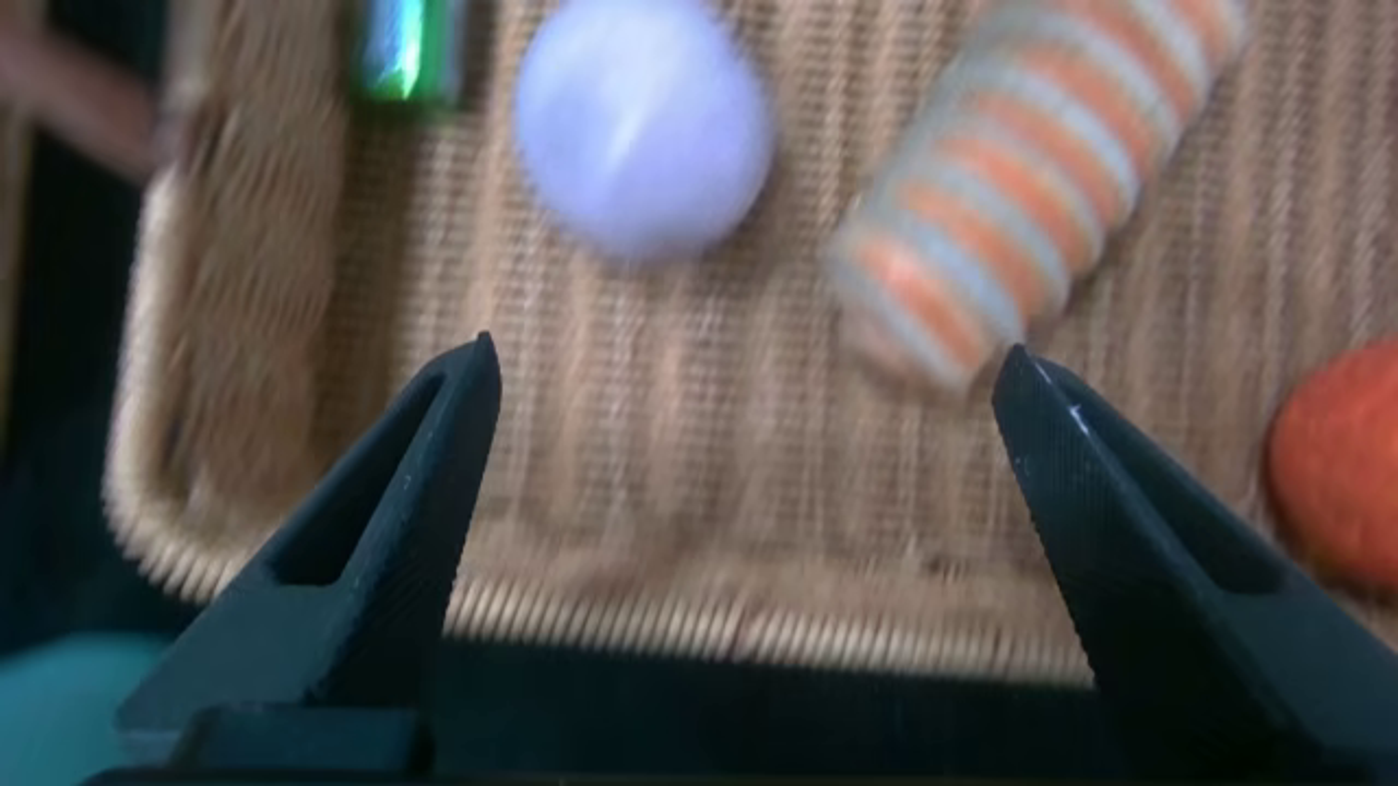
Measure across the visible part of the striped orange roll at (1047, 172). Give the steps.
True size ≈ 6.4 cm
Opposite edges: (930, 94), (1123, 222)
Size in pixels = √((1123 - 930)² + (222 - 94)²) = 232 px
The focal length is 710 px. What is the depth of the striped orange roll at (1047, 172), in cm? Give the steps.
Depth = focal length × true size / size in pixels = 710 × 6.4 / 232 = 19.6 cm
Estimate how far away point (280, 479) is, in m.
0.18
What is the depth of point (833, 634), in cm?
15.1
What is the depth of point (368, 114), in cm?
20.8
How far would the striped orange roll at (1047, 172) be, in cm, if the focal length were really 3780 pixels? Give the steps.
Depth = focal length × true size / size in pixels = 3780 × 6.4 / 232 = 104.3 cm
